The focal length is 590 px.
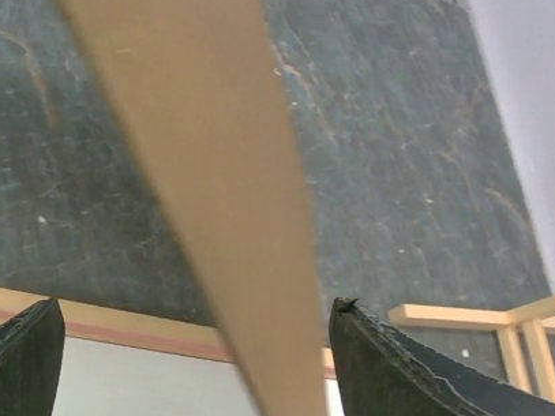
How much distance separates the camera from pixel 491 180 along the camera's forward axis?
0.699 m

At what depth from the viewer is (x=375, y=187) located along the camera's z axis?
599 mm

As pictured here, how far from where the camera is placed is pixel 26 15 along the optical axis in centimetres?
47.4

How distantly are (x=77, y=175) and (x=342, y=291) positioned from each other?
0.807ft

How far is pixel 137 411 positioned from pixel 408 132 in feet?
1.381

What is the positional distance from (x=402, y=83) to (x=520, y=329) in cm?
29.0

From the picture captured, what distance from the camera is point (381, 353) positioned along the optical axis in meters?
0.112

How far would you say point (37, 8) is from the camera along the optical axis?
1.584 ft

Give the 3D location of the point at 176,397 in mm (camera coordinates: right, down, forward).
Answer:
(-72, 134, 404)

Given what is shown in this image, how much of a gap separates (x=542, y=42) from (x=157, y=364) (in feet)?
2.029

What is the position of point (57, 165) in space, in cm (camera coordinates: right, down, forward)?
(-16.7, -3.2, 43.2)

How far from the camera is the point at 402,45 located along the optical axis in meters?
0.723

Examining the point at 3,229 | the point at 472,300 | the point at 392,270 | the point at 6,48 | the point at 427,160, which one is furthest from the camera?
the point at 427,160

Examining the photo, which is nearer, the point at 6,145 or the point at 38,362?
the point at 38,362

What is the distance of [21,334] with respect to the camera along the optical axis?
10.9 cm

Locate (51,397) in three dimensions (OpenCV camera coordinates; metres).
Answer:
(-0.053, 0.044, 0.130)

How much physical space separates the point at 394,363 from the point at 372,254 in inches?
18.13

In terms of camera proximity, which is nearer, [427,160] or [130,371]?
[130,371]

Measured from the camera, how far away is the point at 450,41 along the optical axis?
2.552 ft

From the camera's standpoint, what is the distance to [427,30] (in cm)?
76.4

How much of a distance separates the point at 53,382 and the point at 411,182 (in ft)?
1.752

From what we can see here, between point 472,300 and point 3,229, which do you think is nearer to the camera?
point 3,229

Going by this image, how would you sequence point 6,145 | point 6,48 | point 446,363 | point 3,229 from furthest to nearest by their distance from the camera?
point 6,48, point 6,145, point 3,229, point 446,363
